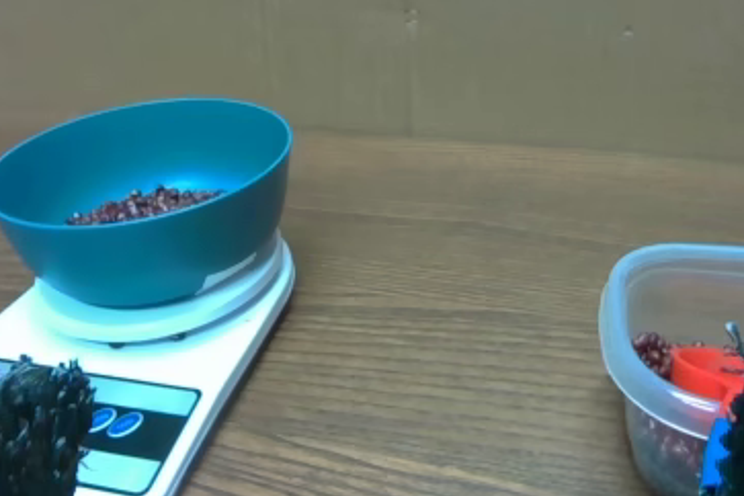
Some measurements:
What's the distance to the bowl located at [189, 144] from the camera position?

Approx. 45.6 cm

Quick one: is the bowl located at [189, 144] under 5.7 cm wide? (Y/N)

N

